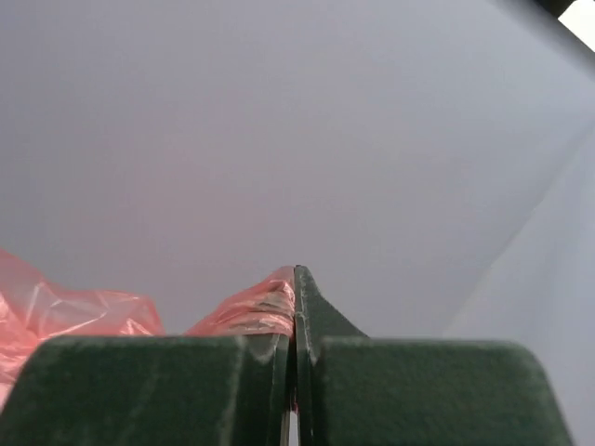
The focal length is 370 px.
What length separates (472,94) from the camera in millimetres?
443

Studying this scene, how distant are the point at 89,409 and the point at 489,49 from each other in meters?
0.530

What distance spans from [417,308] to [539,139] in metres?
0.277

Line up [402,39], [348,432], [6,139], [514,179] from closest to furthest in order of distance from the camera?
[348,432] → [6,139] → [402,39] → [514,179]

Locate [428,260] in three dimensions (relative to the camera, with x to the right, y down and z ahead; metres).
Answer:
(0.161, 0.042, 0.452)

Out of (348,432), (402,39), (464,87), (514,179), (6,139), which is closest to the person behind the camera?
(348,432)

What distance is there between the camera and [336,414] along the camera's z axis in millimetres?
30

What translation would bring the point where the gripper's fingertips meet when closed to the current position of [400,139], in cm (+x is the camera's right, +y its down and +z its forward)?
(11.9, -12.0, 27.1)

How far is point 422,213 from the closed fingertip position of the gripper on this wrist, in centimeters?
33.0

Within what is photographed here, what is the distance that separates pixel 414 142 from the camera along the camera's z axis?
426mm

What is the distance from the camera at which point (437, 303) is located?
464 millimetres

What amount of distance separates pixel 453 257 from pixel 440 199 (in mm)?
78

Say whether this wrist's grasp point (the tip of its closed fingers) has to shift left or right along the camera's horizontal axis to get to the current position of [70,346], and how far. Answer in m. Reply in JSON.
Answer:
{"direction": "left", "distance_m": 0.020}

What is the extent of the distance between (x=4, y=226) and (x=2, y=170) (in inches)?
1.97

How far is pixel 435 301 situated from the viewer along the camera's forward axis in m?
0.463

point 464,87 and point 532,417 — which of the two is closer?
point 532,417

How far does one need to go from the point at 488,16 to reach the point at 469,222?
24.6 cm

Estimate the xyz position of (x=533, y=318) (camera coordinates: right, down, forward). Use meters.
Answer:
(0.321, 0.124, 0.493)

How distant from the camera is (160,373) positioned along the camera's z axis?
0.106 feet

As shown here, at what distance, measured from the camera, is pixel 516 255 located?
0.482 m

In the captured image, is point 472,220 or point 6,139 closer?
point 6,139

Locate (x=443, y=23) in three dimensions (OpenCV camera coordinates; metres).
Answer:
(0.170, -0.237, 0.420)

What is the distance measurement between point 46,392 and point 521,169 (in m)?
0.556

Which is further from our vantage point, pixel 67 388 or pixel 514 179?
pixel 514 179

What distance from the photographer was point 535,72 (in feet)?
1.494

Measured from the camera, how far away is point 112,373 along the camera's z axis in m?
0.032

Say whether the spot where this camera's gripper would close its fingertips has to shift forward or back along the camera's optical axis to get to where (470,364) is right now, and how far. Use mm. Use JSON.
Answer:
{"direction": "back", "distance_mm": 117}
